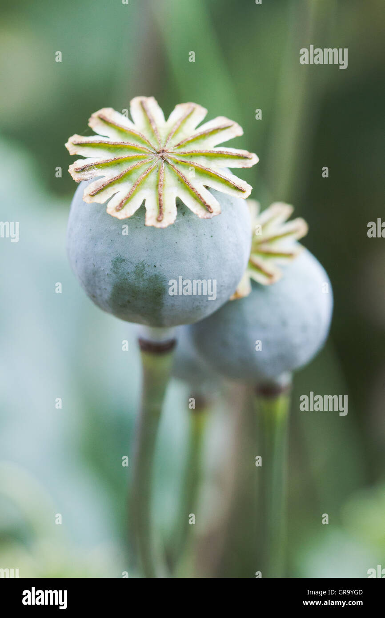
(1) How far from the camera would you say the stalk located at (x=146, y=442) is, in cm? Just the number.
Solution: 24
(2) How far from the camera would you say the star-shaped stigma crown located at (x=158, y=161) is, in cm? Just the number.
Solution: 20
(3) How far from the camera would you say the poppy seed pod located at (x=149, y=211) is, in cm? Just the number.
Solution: 19
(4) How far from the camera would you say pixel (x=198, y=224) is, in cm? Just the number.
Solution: 20
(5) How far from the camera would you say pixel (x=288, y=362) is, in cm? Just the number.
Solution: 25
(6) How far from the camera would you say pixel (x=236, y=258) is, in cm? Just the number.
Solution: 21
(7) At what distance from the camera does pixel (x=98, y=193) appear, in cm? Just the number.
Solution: 20
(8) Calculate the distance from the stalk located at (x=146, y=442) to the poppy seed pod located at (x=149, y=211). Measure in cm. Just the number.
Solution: 7
